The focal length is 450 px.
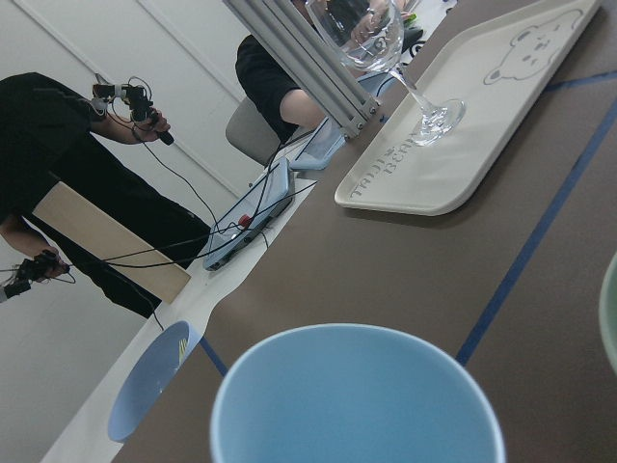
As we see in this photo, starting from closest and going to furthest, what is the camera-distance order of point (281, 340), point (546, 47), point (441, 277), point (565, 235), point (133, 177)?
point (281, 340)
point (565, 235)
point (441, 277)
point (546, 47)
point (133, 177)

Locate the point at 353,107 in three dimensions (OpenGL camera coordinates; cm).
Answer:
(6.5, 18.5, -65.7)

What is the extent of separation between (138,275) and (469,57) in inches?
35.49

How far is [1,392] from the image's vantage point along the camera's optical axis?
82.64 inches

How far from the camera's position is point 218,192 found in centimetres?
249.2

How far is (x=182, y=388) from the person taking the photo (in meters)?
0.565

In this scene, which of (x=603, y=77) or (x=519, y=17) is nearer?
(x=603, y=77)

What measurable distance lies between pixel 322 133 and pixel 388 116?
1.423 ft

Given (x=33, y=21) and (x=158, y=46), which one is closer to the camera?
(x=33, y=21)

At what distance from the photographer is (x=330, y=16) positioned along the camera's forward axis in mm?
439

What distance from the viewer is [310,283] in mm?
498

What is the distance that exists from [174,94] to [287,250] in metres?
2.014

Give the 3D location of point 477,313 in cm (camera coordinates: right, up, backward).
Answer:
(11.6, -5.4, -30.8)

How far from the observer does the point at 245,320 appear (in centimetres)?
55.3

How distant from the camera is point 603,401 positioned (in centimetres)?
21.8

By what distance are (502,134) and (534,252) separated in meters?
0.135

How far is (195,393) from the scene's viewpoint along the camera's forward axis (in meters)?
0.532

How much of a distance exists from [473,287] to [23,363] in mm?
2404

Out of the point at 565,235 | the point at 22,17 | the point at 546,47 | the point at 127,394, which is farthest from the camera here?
the point at 22,17

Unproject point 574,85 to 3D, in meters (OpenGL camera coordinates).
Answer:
(0.231, 0.130, -0.389)

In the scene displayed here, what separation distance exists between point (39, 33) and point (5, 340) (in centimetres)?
143.4

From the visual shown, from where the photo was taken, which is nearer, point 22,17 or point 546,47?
point 546,47

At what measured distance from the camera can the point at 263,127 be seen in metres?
1.592
